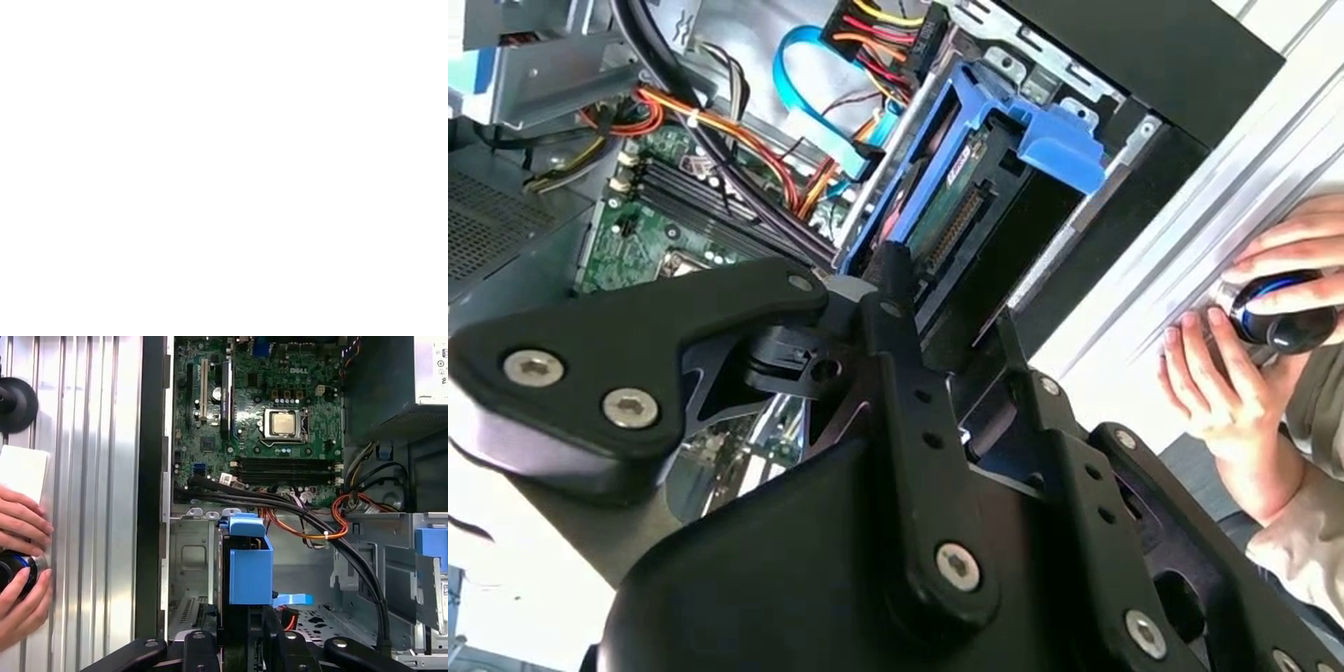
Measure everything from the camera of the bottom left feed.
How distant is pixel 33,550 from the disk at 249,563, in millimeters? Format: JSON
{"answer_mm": 382}
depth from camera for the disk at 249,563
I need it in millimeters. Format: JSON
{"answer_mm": 125}
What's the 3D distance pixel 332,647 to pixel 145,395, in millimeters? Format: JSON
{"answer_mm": 231}
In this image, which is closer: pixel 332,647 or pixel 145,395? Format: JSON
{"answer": "pixel 332,647"}
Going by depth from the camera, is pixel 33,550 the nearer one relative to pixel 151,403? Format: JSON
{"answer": false}
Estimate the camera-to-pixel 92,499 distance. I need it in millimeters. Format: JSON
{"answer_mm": 408}
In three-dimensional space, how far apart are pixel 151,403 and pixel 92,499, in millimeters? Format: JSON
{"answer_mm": 227}
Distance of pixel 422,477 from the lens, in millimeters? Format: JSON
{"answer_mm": 386}
